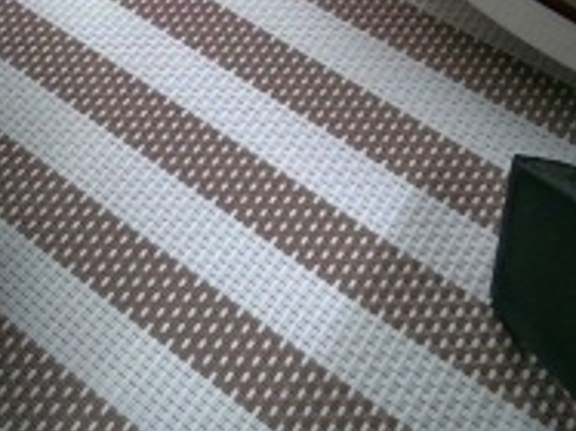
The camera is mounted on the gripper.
> How far away does the surface at [457, 361] sit from the point where this was shot? In millimetres, please.
Approximately 104 millimeters.
> depth of the striped placemat at [220, 96]
In millimetres, please.
The camera is 115 millimeters from the striped placemat at [220, 96].
> From the camera, how far is the surface at [324, 275]? In millimetres, please.
It's roughly 106 millimeters from the lens.
> Say the depth of the surface at [303, 429]. In millimetres, please.
That's 96 millimeters.
> Please determine how far apart the surface at [457, 361] and the striped placemat at [220, 96] are. In millimetres, please.
roughly 56 millimeters
> What is the depth value of the surface at [195, 263]? In millimetres, please.
103 millimeters, roughly.
> How far away from the viewer does the surface at [442, 321] sit? In millimetres, please.
It's 106 millimeters away.
